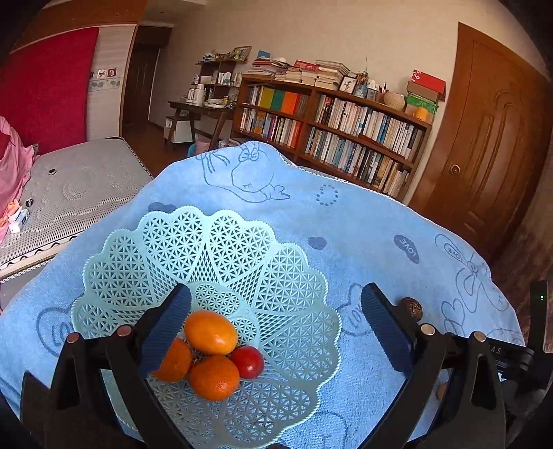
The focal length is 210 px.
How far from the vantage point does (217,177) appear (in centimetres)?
33.5

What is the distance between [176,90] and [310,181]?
3992mm

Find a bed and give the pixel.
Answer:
[76, 193]

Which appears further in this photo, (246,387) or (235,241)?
(235,241)

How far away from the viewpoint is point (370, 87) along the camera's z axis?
1060mm

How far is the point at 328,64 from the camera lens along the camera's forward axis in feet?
3.645

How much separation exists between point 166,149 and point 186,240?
10.339 feet

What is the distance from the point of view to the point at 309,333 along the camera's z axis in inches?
6.76

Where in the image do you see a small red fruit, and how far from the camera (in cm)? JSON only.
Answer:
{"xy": [248, 360], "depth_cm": 14.4}

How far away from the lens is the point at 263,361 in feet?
0.494

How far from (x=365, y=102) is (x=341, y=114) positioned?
21.5 centimetres

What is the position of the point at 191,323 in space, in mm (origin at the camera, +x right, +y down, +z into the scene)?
(-65, 76, 145)

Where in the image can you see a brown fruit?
[410,306]

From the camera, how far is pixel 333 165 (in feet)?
4.695

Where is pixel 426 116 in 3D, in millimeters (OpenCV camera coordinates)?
(876, -633, 864)

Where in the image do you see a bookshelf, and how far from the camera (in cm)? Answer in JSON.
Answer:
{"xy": [328, 128], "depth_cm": 134.6}

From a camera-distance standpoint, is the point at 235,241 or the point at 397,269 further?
the point at 397,269

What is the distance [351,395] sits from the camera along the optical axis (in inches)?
5.73

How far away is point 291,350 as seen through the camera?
0.549ft

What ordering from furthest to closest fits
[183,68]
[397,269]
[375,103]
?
[183,68], [375,103], [397,269]

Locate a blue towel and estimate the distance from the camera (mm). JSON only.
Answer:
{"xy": [346, 224], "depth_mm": 389}

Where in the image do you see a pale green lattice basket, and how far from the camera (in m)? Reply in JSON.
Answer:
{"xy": [145, 263], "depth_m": 0.181}

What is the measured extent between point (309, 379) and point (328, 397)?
1.65 inches
